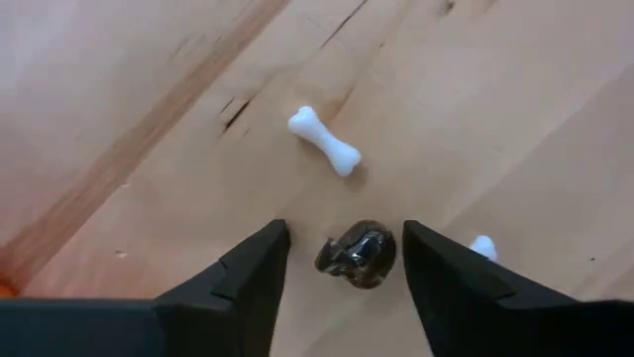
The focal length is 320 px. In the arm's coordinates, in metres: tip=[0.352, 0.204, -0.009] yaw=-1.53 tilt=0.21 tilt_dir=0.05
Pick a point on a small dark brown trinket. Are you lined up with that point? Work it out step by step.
Small dark brown trinket: pixel (357, 254)
Going straight down, the gripper lands at: (348, 237)
Error right in the image ≈ 0.001 m
Error up in the image ≈ -0.001 m
Image right, in the arm's axes = (cos(yaw), sin(yaw)) = (cos(-1.53), sin(-1.53)) = (0.041, -0.999)
Image up, in the arm's axes = (-sin(yaw), cos(yaw)) = (0.999, 0.041)
Move = error right × image right + error up × image up = 0.001 × (0.041, -0.999) + (-0.001) × (0.999, 0.041) = (-0.001, -0.001) m
Target = tip + move = (0.352, 0.204) + (-0.001, -0.001) = (0.351, 0.203) m
Distance to move = √((-0.001)² + (-0.001)²) = 0.001 m
Lined up (within 0.02 m)? 0.001 < 0.02, so yes
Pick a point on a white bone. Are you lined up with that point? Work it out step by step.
White bone: pixel (324, 140)
Going straight down, the gripper lands at: (348, 237)
Error right in the image ≈ -0.008 m
Error up in the image ≈ 0.032 m
Image right, in the arm's axes = (cos(yaw), sin(yaw)) = (cos(-1.53), sin(-1.53)) = (0.041, -0.999)
Image up, in the arm's axes = (-sin(yaw), cos(yaw)) = (0.999, 0.041)
Move = error right × image right + error up × image up = -0.008 × (0.041, -0.999) + 0.032 × (0.999, 0.041) = (0.032, 0.009) m
Target = tip + move = (0.352, 0.204) + (0.032, 0.009) = (0.384, 0.213) m
Distance to move = √(0.032² + 0.009²) = 0.033 m
Lined up (within 0.02 m)? 0.033 ≥ 0.02, so no
